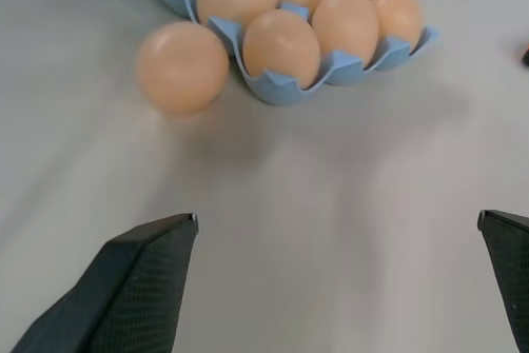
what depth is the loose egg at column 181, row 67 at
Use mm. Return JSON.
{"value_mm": 189}
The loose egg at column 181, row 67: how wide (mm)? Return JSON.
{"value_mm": 43}
